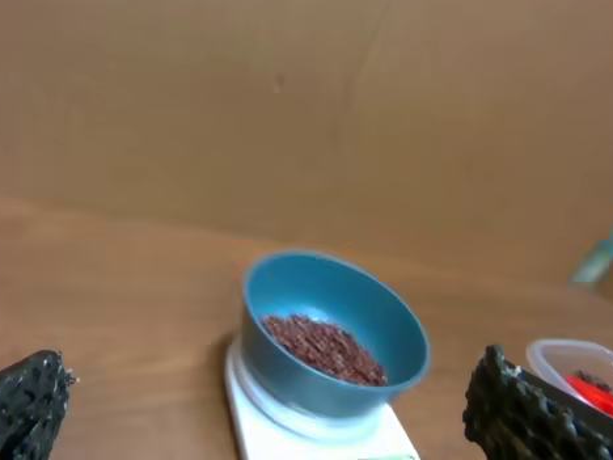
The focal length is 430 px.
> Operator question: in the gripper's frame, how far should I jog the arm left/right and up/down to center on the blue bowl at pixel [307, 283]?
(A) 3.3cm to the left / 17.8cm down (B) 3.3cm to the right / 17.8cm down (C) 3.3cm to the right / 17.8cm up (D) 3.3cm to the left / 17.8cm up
B
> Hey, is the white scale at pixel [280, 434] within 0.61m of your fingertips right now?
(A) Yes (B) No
A
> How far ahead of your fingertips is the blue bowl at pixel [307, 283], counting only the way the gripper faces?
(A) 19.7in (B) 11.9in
B
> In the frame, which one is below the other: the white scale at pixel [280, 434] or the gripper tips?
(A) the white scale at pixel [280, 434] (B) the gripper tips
A
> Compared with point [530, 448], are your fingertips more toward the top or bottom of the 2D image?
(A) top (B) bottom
A
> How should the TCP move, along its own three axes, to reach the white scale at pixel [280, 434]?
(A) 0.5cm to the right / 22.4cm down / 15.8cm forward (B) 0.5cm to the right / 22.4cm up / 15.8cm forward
A
